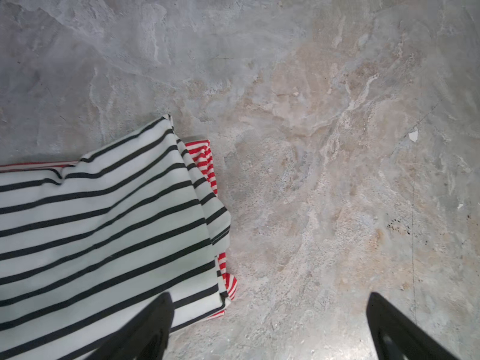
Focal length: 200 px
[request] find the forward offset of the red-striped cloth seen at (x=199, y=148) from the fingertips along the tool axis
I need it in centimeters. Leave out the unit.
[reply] 16.4
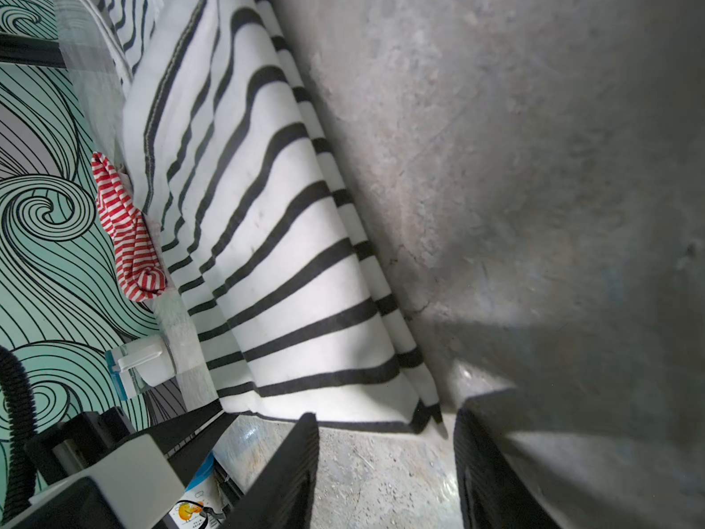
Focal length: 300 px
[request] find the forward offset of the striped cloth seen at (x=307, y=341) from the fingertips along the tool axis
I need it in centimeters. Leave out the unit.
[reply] 2.5
